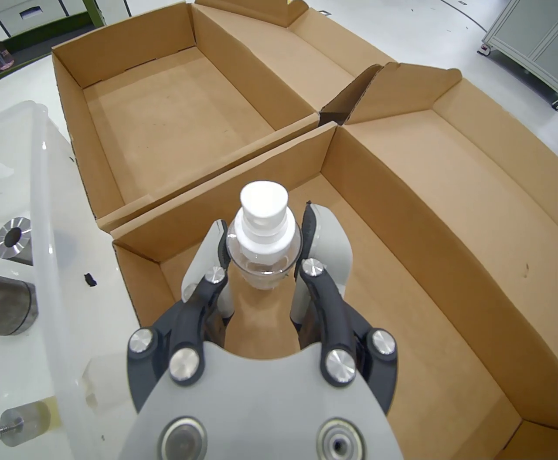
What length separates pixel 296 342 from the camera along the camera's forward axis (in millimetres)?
177

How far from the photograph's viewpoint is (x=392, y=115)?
0.741ft

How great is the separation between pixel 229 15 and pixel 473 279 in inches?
18.18

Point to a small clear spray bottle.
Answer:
(263, 226)

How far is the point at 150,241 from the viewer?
6.57 inches

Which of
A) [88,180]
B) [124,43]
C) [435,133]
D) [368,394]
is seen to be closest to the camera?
[368,394]

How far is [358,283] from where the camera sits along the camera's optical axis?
0.198m

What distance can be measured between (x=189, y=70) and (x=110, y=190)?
0.238 meters

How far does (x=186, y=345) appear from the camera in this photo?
0.199 feet

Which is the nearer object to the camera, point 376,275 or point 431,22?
point 376,275

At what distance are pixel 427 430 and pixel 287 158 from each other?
0.845ft

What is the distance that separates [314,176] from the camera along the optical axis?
24.1 centimetres

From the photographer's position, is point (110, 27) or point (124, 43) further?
point (124, 43)

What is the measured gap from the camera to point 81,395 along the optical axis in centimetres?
8.7

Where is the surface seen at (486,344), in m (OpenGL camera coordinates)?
(0.184, -0.108, -0.161)

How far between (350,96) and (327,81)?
118 millimetres

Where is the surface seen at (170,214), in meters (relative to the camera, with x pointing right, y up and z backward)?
(-0.079, 0.004, -0.158)

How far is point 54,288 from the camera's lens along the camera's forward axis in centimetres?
10.2
